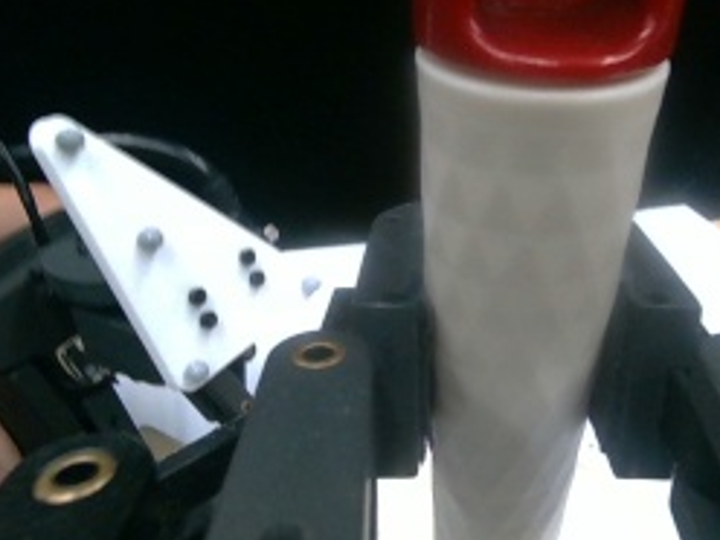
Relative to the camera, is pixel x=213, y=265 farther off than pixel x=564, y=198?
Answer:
Yes.
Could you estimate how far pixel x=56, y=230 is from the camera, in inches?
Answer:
Around 7.5in.
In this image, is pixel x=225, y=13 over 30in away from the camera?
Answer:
Yes.
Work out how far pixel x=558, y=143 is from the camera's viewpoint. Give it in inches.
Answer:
Around 2.3in.
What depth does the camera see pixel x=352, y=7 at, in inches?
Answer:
Around 37.1in.
